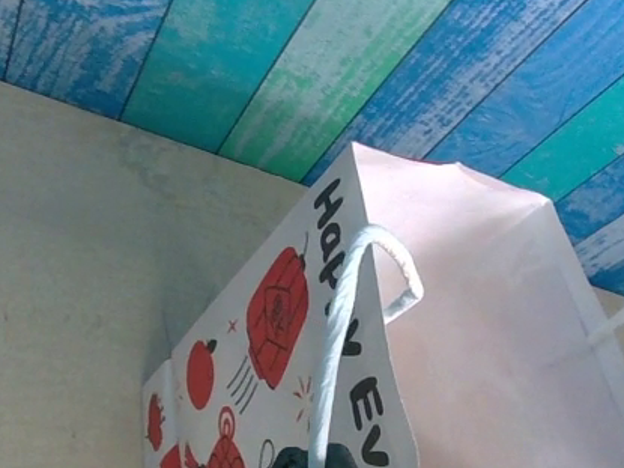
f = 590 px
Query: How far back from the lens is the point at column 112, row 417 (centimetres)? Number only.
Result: 37
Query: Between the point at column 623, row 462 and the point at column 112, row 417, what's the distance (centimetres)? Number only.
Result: 29
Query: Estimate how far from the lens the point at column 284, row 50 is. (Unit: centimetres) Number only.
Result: 49
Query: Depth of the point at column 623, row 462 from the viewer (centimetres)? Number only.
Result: 22
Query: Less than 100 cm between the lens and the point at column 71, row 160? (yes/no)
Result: yes
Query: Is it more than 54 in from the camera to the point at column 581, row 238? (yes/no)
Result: no
